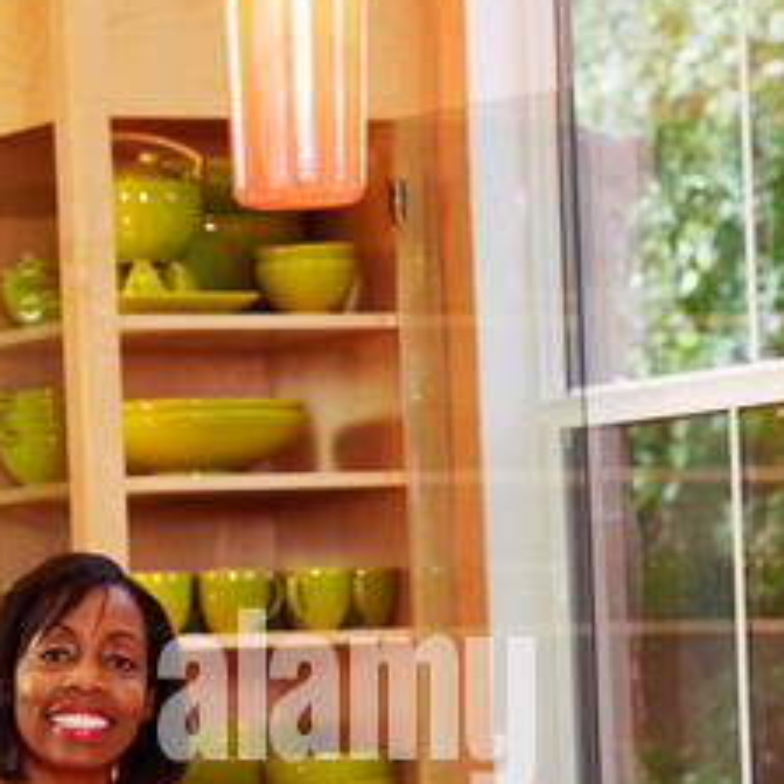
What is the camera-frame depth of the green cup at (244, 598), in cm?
487.9
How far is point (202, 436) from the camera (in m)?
4.836
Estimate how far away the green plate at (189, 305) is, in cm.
484.4
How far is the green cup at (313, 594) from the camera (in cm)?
490.2
